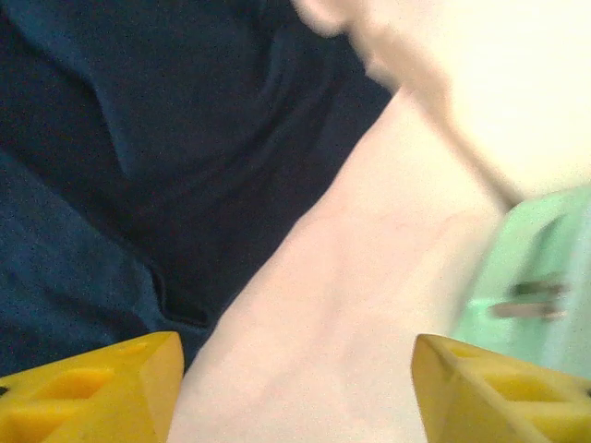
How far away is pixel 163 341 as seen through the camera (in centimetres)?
8.4

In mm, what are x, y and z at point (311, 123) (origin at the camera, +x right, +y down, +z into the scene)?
(13, -72, 265)

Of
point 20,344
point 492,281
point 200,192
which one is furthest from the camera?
point 492,281

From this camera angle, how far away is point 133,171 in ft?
0.697

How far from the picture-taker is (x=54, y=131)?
20.6 cm

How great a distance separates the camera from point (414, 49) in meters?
0.336

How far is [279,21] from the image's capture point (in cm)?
27.2

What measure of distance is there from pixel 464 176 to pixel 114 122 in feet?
1.011

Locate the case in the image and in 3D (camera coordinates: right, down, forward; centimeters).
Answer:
(531, 276), at (17.6, 4.1, 26.6)

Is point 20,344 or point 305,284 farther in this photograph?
point 305,284

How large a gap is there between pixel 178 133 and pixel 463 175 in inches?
10.65

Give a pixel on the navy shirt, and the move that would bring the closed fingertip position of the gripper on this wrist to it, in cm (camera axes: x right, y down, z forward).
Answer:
(138, 138), offset (-9.3, -8.2, 11.9)

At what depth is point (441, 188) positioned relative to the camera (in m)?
0.337

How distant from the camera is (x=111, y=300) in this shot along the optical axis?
19.7 cm

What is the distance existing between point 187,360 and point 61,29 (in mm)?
198

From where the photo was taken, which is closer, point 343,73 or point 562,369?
point 562,369

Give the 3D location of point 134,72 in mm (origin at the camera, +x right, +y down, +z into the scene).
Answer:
(-94, -88, 213)

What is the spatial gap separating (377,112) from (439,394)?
10.37 inches

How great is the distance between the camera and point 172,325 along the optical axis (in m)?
0.199
